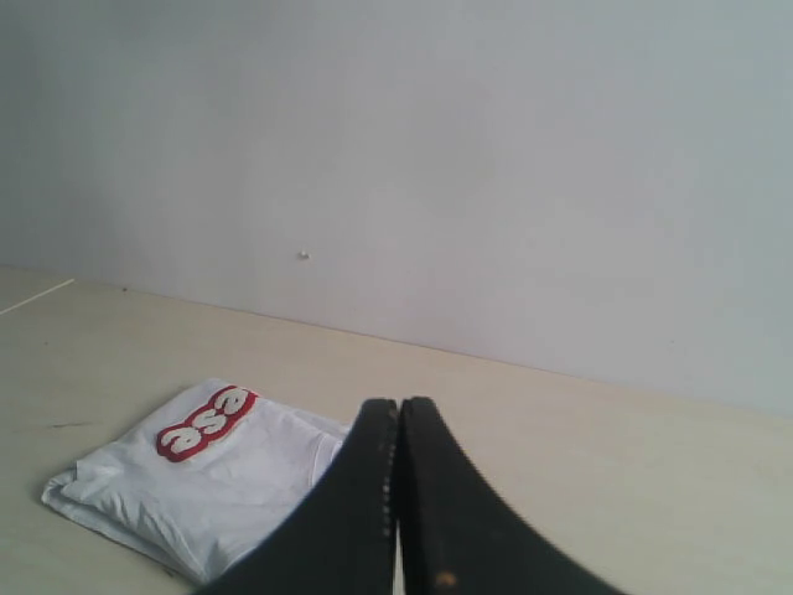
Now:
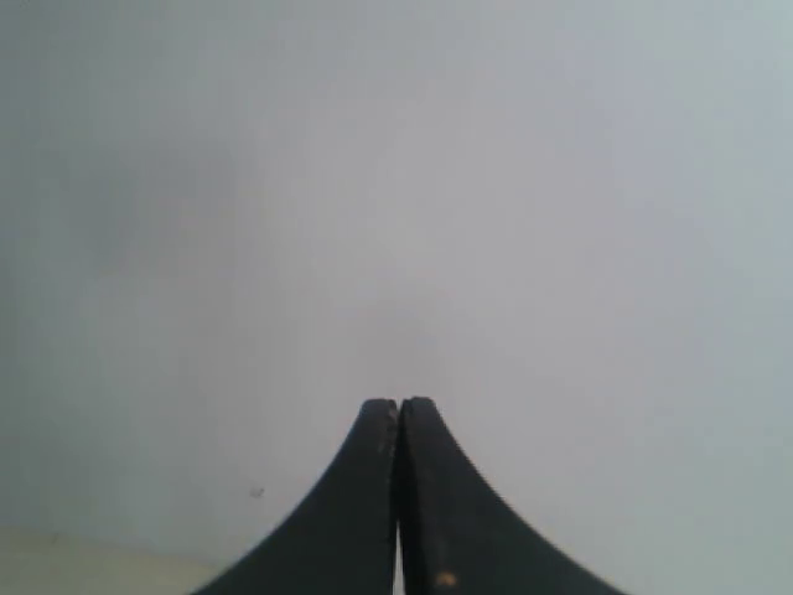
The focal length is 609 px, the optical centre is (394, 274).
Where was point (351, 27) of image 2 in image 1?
out of view
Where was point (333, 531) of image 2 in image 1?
on the gripper
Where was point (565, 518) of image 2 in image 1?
[607, 303]
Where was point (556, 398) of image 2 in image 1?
[613, 186]
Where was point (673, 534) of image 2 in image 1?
[715, 321]
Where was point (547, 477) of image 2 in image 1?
[593, 265]
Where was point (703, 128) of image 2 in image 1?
out of view
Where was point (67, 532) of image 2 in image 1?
[144, 300]
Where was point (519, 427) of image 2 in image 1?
[571, 215]
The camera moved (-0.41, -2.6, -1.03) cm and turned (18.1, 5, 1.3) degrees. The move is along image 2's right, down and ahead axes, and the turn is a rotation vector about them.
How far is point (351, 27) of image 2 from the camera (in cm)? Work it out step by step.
Match in image 1: out of view, so can't triangulate
Estimated depth ≈ 67.2 cm
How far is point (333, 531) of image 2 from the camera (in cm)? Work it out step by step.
Match in image 1: it moves with the camera, so can't triangulate
Estimated depth ≈ 7.3 cm
